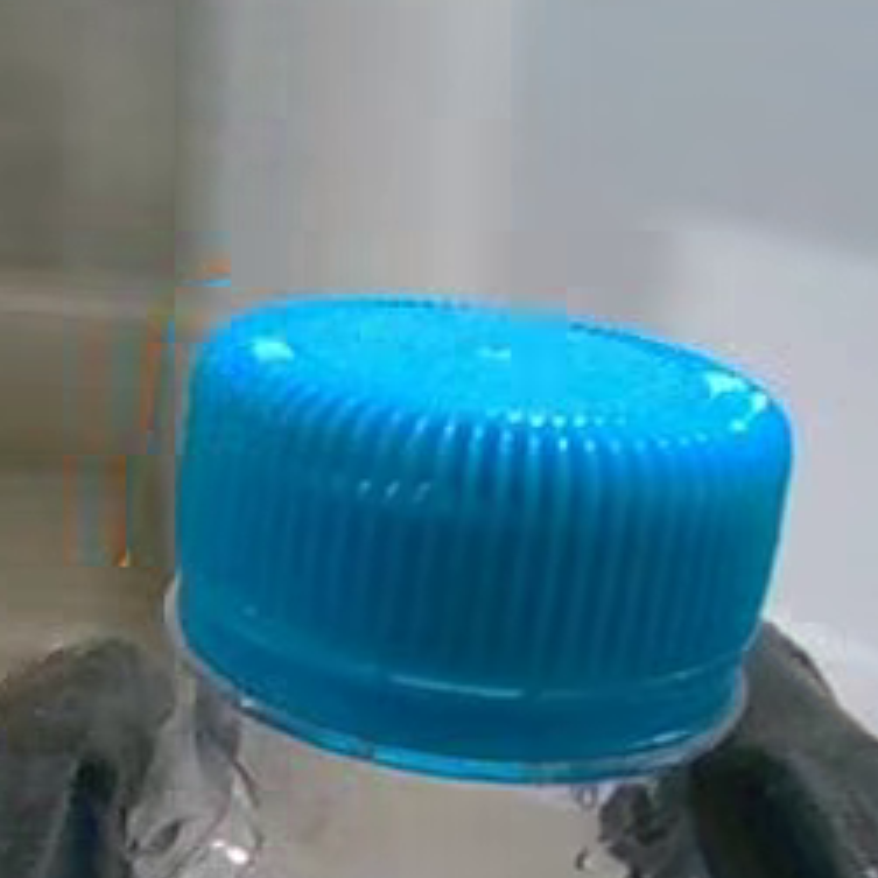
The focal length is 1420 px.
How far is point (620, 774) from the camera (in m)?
0.070
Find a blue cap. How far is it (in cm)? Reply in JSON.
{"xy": [477, 533], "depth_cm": 6.3}
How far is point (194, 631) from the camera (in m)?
0.078
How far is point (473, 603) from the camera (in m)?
0.064
